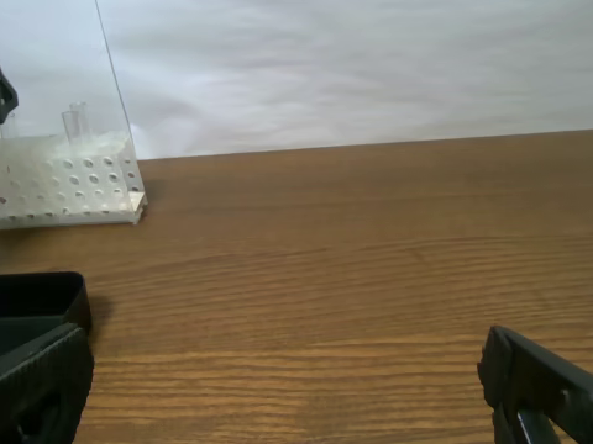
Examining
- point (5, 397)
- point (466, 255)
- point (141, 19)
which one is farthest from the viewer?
point (141, 19)

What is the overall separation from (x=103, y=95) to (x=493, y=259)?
1.790 feet

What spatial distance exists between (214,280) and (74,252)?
170 mm

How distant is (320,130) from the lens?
24.62 inches

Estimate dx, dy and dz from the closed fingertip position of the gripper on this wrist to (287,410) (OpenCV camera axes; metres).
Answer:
(-0.004, 0.095, 0.170)

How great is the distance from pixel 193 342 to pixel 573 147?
596mm

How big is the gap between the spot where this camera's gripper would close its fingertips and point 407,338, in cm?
24.1

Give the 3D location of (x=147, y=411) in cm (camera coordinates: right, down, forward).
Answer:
(-10.2, 13.0, 27.1)

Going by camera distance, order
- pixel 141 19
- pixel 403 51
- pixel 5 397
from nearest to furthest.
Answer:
1. pixel 5 397
2. pixel 141 19
3. pixel 403 51

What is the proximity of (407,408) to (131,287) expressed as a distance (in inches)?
10.31

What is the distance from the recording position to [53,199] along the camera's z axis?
1.479ft

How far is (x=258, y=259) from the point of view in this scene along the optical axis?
1.335 ft

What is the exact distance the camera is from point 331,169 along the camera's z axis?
0.57 meters

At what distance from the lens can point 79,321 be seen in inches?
12.05

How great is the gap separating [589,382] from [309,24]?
555 millimetres

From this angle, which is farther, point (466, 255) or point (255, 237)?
point (255, 237)

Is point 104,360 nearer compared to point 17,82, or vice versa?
point 104,360

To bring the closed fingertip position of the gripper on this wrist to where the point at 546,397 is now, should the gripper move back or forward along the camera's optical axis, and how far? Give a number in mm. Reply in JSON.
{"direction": "back", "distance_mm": 23}

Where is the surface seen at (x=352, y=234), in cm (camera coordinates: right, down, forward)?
(6.0, 1.4, 43.6)

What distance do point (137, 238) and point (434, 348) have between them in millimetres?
324

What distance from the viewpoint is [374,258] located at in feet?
1.32

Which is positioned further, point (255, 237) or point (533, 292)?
point (255, 237)

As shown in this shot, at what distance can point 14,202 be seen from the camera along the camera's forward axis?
450 millimetres

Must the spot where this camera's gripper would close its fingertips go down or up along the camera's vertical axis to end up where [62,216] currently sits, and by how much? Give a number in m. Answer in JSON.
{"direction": "up", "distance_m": 0.038}

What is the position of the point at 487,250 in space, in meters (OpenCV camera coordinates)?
(0.188, 0.029, 0.404)

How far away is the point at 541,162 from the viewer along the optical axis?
56.4 centimetres

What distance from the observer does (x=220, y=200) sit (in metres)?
0.51
